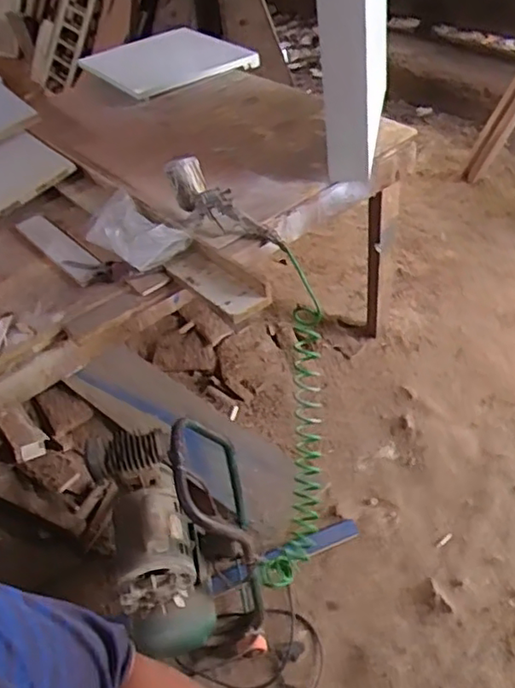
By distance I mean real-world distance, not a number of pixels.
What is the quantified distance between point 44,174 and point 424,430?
4.277 feet

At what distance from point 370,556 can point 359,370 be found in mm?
673

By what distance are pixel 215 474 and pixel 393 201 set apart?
96.2 cm

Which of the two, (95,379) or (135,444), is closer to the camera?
(135,444)

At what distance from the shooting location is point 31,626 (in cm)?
36.1

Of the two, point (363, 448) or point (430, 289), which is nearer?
point (363, 448)

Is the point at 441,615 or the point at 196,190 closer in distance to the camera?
the point at 196,190

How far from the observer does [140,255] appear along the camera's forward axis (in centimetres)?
119.7

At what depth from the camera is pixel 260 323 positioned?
214.5cm

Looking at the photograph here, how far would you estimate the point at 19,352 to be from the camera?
3.706ft

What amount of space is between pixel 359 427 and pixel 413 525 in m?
0.37

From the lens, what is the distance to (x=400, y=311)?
2190mm

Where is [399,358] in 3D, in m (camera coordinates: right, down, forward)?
(0.486, 0.052, 2.061)

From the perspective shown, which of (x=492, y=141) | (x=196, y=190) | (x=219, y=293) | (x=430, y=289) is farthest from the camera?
(x=492, y=141)

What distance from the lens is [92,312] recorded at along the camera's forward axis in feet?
3.98

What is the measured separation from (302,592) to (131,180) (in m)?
1.15

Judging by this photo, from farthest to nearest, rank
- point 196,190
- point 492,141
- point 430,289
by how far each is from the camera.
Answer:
point 492,141, point 430,289, point 196,190

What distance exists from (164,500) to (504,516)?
95.3 centimetres

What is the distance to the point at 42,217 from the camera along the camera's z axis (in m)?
1.44

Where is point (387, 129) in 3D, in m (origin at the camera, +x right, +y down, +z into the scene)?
(0.322, -0.530, 1.506)

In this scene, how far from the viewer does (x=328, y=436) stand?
193.9cm

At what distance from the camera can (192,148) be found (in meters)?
1.59

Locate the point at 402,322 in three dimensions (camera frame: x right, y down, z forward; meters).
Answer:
(0.511, -0.076, 2.121)
